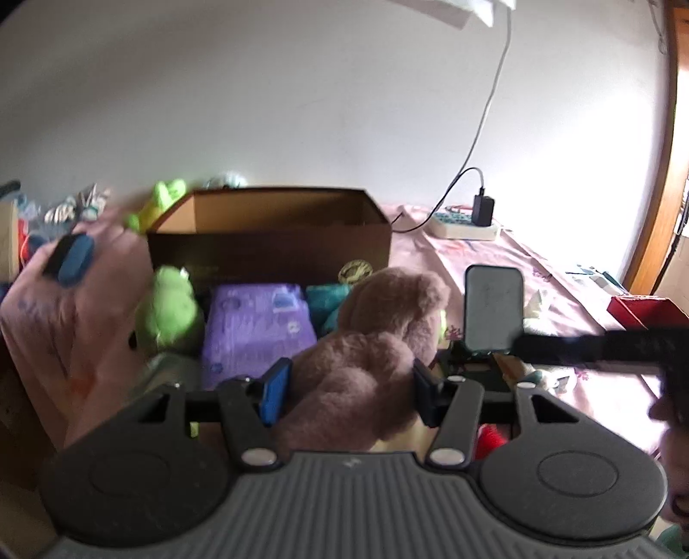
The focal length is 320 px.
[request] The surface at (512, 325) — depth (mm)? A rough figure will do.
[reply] about 290 mm
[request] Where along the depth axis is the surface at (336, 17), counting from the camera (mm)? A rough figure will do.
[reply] about 581 mm
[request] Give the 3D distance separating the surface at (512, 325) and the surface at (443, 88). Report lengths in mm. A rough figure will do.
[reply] about 706 mm
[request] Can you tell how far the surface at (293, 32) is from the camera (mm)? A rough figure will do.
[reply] about 587 mm
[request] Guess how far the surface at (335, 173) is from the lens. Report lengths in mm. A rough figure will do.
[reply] about 796 mm
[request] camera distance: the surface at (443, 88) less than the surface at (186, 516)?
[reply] no
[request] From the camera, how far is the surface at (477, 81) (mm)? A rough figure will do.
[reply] about 707 mm
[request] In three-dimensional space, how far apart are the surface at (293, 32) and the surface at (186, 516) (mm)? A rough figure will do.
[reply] about 863 mm
